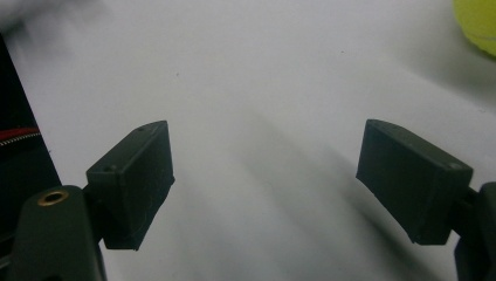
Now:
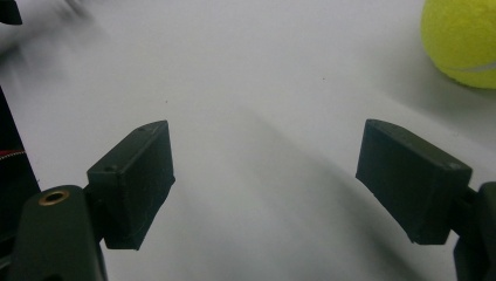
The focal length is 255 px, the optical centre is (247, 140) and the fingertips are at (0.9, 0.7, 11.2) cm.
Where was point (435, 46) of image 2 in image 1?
[470, 12]
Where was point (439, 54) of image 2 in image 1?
[473, 21]
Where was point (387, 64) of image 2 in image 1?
[411, 37]
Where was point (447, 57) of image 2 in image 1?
[482, 25]
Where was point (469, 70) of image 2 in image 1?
out of view
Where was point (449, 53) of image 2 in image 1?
[485, 19]
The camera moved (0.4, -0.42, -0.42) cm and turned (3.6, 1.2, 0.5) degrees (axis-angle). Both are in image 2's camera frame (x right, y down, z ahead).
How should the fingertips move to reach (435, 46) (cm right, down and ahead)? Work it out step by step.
Same point in image 1: (470, 12)
Lens distortion: small
Corrected for the turn = (470, 12) rotated by (-3.6, -1.2, -0.5) degrees = (454, 32)
Disparity in x = 454 − 435 = 19 px
Pixels from centre = 454 − 247 = 207 px
Depth = (focal length × move right − pixels from centre × move ahead) ÷ disparity = (255 × 0.4 − 207 × (-0.42)) ÷ 19 = (102 − (-86.94)) ÷ 19 = 188.94 ÷ 19 = 9.9 cm
Right of the camera = (x − centre x) × depth ÷ focal length = (435 − 247) × 9.9 ÷ 255 = 7.3 cm
Down from the camera = (y − centre y) × depth ÷ focal length = (46 − 140) × 9.9 ÷ 255 = -3.6 cm
From the fingertips = (right, down, depth) − fingertips = (7.3, -3.6, 9.9) − (0.9, 0.7, 11.2) = (6.4, -4.3, -1.3) cm
Is that point where the fingertips would close? no
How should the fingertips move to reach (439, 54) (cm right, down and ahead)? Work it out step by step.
Same point in image 1: (473, 21)
Lens distortion: small
Corrected for the turn = (473, 21) rotated by (-3.6, -1.2, -0.5) degrees = (457, 40)
Disparity in x = 457 − 439 = 18 px
Pixels from centre = 457 − 247 = 210 px
Depth = (focal length × move right − pixels from centre × move ahead) ÷ disparity = (255 × 0.4 − 210 × (-0.42)) ÷ 18 = (102 − (-88.2)) ÷ 18 = 190.2 ÷ 18 = 10.6 cm
Right of the camera = (x − centre x) × depth ÷ focal length = (439 − 247) × 10.6 ÷ 255 = 8.0 cm
Down from the camera = (y − centre y) × depth ÷ focal length = (54 − 140) × 10.6 ÷ 255 = -3.6 cm
From the fingertips = (right, down, depth) − fingertips = (8.0, -3.6, 10.6) − (0.9, 0.7, 11.2) = (7.1, -4.3, -0.6) cm
Is that point where the fingertips would close? no
